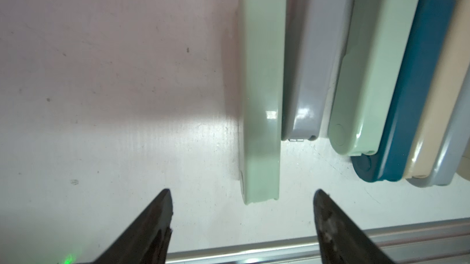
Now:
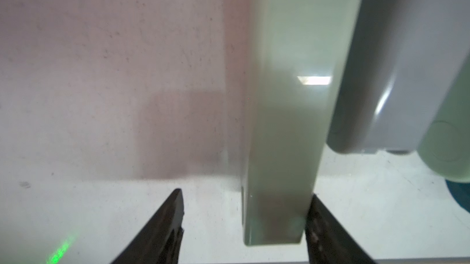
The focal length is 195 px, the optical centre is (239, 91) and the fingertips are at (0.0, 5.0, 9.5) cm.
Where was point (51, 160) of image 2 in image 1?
[100, 161]
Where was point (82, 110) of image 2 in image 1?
[131, 124]
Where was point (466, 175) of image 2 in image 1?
[348, 151]
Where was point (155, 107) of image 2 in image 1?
[178, 121]
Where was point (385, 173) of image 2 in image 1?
[318, 162]
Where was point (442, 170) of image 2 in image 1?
[340, 152]
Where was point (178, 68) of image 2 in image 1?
[194, 97]
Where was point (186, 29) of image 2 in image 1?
[201, 76]
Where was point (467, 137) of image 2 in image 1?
[346, 130]
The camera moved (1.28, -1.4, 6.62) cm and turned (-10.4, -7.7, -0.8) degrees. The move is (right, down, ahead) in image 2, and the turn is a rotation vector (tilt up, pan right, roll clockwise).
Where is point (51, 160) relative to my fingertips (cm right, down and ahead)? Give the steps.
Match in image 1: (100, 161)
Lens distortion: small
Without the rotation = (100, 161) rotated by (10.4, 7.7, 0.8) degrees = (141, 118)
Disparity in x = 141 - 51 = 90 px
Pixels from centre = 141 - 239 = -98 px
Depth = (focal length * move right - pixels from centre * move ahead) / disparity = (195 * 1.28 - (-98) * 6.62) / 90 = (249.6 - (-648.76)) / 90 = 898.36 / 90 = 10.0 cm
Right of the camera: about -9.7 cm
Down from the camera: about 3.4 cm
From the fingertips = (right, down, depth) - fingertips = (-9.7, 3.4, 10.0) - (0.0, 5.0, 9.5) = (-9.7, -1.6, 0.5) cm
Between the fingers? no
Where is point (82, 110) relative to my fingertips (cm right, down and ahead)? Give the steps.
Match in image 1: (131, 124)
Lens distortion: small
Without the rotation = (131, 124) rotated by (10.4, 7.7, 0.8) degrees = (164, 86)
Disparity in x = 164 - 82 = 82 px
Pixels from centre = 164 - 239 = -75 px
Depth = (focal length * move right - pixels from centre * move ahead) / disparity = (195 * 1.28 - (-75) * 6.62) / 82 = (249.6 - (-496.5)) / 82 = 746.1 / 82 = 9.1 cm
Right of the camera = (x - centre x) * depth / focal length = (82 - 239) * 9.1 / 195 = -7.3 cm
Down from the camera = (y - centre y) * depth / focal length = (110 - 91) * 9.1 / 195 = 0.9 cm
From the fingertips = (right, down, depth) - fingertips = (-7.3, 0.9, 9.1) - (0.0, 5.0, 9.5) = (-7.3, -4.1, -0.4) cm
Between the fingers? no
